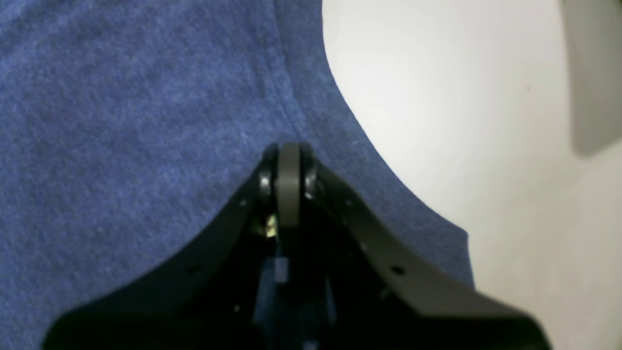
Operator: Find the t-shirt and give the pixel.
Robot: (x=121, y=121)
